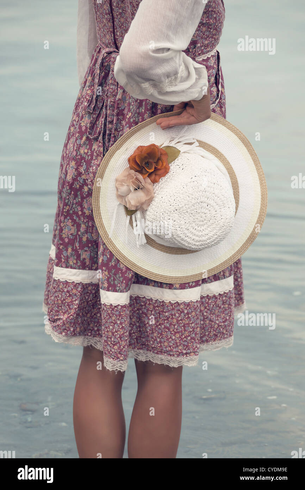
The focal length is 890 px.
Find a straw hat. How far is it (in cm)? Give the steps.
Position in the image: (183, 200)
Opposite edges: (109, 247), (257, 156)
Apparent span = sqrt((257 - 109)^2 + (247 - 156)^2) = 174 px
True span: about 39.0 cm
Distance = focal length * true span / apparent span = 890 * 39.0 / 174 = 199.5 cm
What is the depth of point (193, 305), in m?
2.034
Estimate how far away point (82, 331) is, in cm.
213.0
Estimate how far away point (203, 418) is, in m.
2.785
